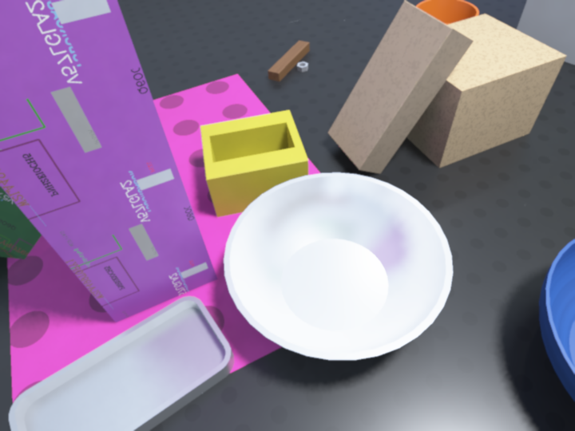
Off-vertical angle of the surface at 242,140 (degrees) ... 0
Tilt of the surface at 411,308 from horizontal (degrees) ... 52
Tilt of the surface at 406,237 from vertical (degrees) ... 38
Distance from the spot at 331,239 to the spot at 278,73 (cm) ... 19.7
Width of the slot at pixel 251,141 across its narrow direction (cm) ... 2.8
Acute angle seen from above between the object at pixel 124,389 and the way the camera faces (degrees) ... 59
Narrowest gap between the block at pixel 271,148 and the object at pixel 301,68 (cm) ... 11.4
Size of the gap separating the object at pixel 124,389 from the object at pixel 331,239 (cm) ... 2.0
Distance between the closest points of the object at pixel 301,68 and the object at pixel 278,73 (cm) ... 0.5
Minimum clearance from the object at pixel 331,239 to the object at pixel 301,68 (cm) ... 18.3
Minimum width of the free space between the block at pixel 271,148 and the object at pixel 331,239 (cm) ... 1.2
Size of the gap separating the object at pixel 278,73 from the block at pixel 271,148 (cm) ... 10.0
